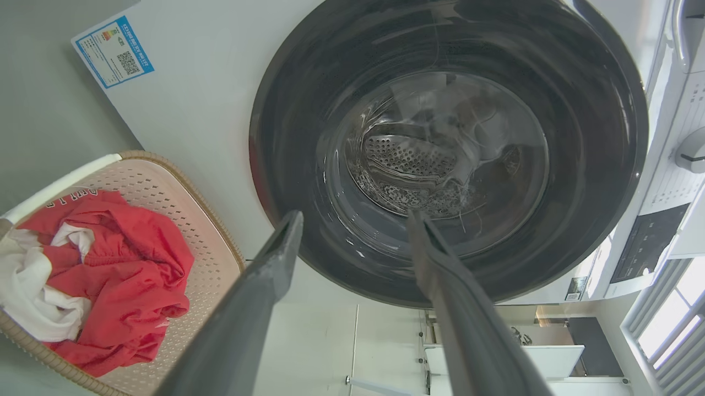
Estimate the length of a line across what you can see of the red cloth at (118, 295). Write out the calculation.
Actual size ≈ 23.5 cm
Edge pixels: (93, 189), (135, 362)
Size in the image = √((135 - 93)² + (362 - 189)²) = 178 px
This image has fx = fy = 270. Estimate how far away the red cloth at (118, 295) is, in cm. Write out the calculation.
Depth = focal length × actual size / size in the image = 270 × 23.5 / 178 = 35.6 cm
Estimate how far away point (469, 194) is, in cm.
38.8
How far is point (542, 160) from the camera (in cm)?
31.1
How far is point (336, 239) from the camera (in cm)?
44.1
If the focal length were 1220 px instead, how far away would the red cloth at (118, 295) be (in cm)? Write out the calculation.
Depth = focal length × actual size / size in the image = 1220 × 23.5 / 178 = 161.1 cm
